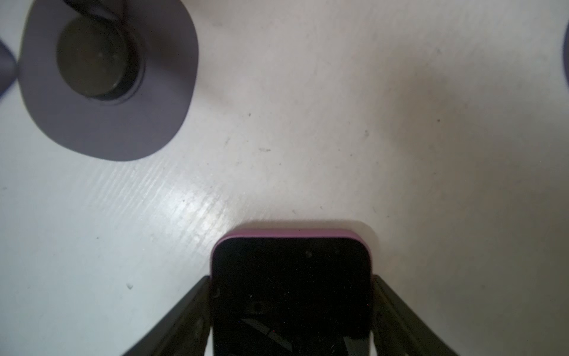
> Need the vertical delta between the gripper's pointing axis and the dark phone at pixel (289, 246) in end-effector coordinates. Give it in centimeters. Answer in a sentence.
In the end effector frame, the vertical misalignment between the approach axis and the dark phone at pixel (289, 246) is 2.5 cm up.
